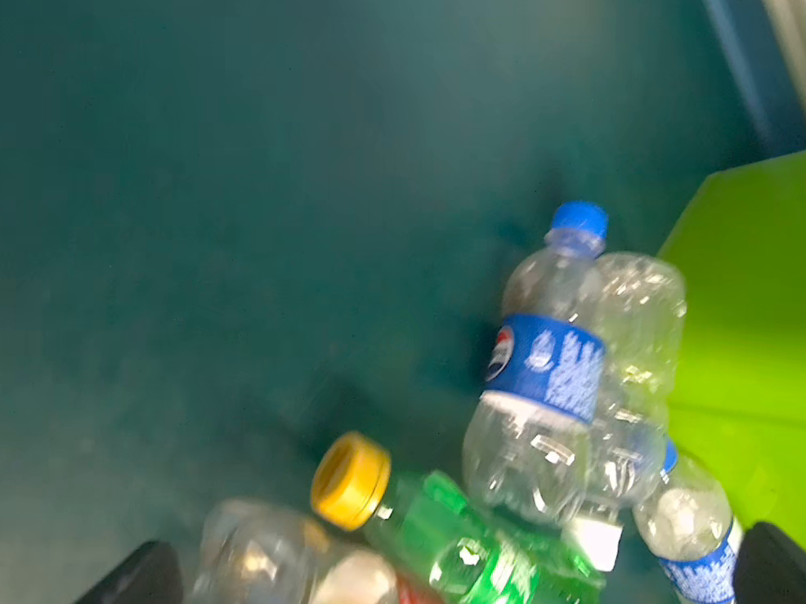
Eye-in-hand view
(1) If a scanner read this picture from top to bottom, which of the green plastic bottle at (528, 597) or the blue-labelled bottle at (528, 444) would get scanned last?
Solution: The green plastic bottle
(2) In a NumPy image array indexed as img[row, col] with row 0 at the top, is the row index of the blue-labelled bottle at (528, 444) larger than that of the green plastic bottle at (528, 597)?
Solution: No
